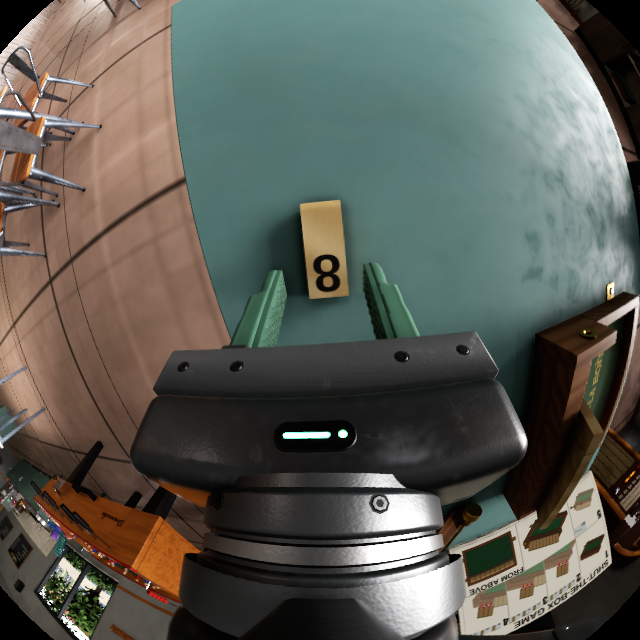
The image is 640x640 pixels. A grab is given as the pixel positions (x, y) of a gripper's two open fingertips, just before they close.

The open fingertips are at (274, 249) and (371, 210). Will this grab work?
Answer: Yes

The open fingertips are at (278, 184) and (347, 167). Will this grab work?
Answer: No

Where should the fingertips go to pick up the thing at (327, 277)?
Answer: [[291, 252], [359, 246]]

